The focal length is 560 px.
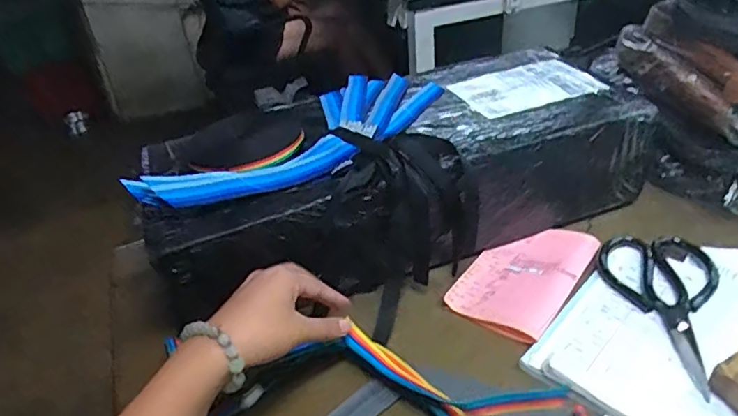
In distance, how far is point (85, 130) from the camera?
7.948 feet

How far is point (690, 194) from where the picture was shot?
62.3 centimetres

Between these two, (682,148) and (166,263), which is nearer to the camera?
(166,263)

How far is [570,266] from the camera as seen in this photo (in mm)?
548

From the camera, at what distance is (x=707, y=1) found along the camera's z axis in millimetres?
606

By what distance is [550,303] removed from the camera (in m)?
0.51

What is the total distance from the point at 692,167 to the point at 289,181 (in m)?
0.45

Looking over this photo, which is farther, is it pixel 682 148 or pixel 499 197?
pixel 682 148

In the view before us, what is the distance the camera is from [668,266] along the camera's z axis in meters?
0.53

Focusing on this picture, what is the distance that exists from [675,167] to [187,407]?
572 millimetres

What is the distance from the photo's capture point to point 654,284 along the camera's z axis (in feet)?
1.68

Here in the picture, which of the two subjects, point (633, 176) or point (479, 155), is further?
point (633, 176)

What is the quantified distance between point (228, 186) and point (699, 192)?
1.663ft

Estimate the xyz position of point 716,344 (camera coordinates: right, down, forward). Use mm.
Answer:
(283, 111, 453)

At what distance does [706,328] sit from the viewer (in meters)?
0.47

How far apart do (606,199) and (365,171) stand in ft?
0.96

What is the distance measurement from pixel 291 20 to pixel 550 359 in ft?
5.70

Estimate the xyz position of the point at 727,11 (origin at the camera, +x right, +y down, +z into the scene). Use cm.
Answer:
(38.5, -21.1, 59.7)

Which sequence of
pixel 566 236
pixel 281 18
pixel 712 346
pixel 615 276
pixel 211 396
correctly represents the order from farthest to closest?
pixel 281 18 → pixel 566 236 → pixel 615 276 → pixel 712 346 → pixel 211 396

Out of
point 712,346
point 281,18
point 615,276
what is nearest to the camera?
point 712,346

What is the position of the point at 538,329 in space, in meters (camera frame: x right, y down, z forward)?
(0.150, 0.107, 0.491)

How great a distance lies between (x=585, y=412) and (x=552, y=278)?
0.15 m

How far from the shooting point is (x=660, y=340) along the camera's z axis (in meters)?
0.46
